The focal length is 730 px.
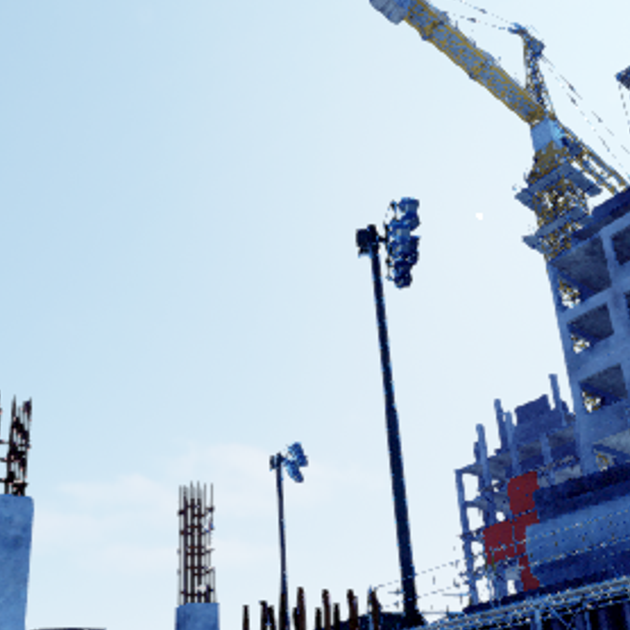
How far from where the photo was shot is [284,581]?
33093 mm

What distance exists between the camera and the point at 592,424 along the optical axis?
39004mm

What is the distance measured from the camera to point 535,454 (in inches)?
2933

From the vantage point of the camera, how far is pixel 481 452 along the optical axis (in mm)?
75886

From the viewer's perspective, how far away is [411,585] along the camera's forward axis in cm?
1610

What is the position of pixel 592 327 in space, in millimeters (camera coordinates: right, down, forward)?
(17790, 739, 44470)

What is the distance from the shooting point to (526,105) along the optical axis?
216 feet

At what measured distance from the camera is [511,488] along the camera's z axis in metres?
68.8

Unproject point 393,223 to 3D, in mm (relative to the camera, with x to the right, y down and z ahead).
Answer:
(2318, -2387, 20743)

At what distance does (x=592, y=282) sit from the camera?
4734cm

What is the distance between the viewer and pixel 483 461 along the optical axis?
247 feet

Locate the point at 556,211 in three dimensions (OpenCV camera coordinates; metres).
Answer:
(20.34, -8.45, 60.19)
